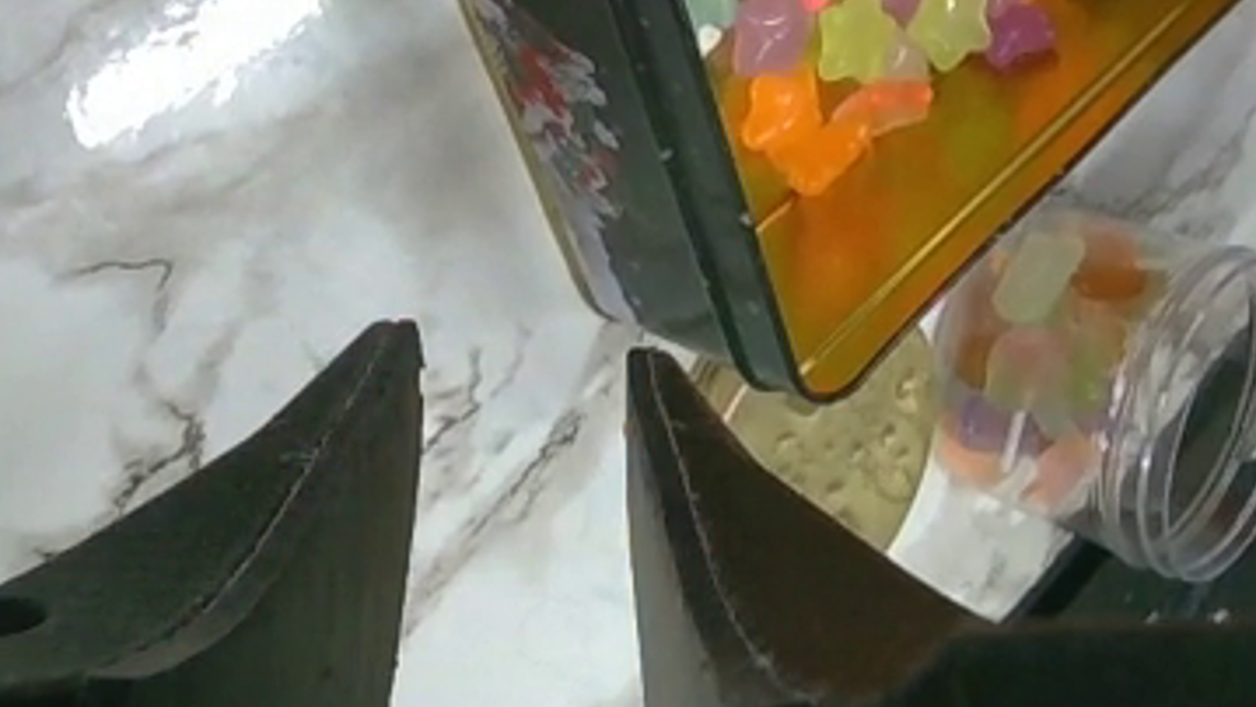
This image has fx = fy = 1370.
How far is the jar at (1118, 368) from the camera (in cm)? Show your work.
True size ≈ 7.6 cm
Endpoints: (1081, 529), (1151, 233)
Size in the image = √((1151 − 1081)² + (529 − 233)²) = 304 px
Distance = focal length × true size ÷ size in the image = 1370 × 7.6 ÷ 304 = 34.2 cm
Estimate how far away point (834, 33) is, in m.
0.279
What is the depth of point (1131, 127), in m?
0.391
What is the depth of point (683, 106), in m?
0.201
